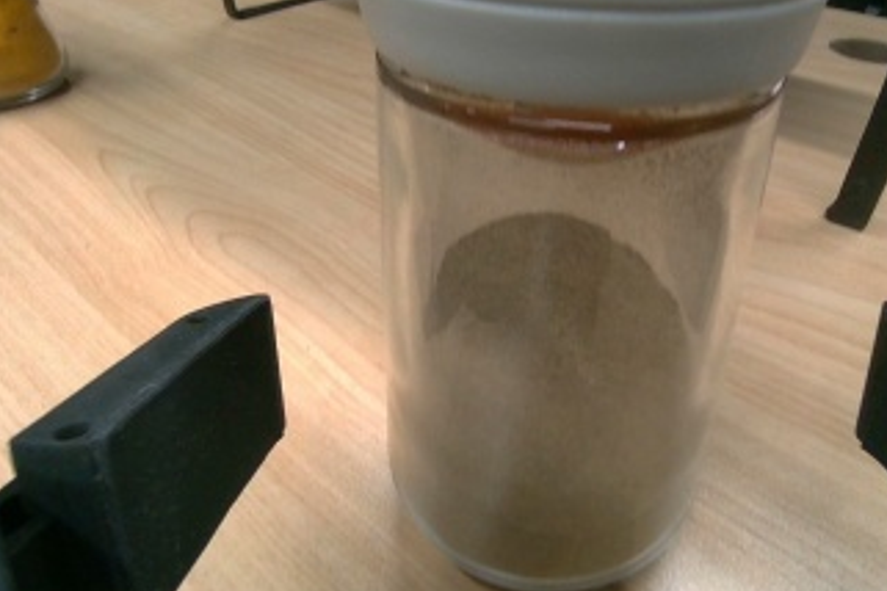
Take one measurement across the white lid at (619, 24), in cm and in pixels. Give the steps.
Real size ≈ 4.8 cm
Edges: (368, 24), (813, 24)
Size in pixels = 813 - 368 = 445 px
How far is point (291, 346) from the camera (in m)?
0.160
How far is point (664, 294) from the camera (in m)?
0.077
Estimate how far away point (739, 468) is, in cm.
13.6
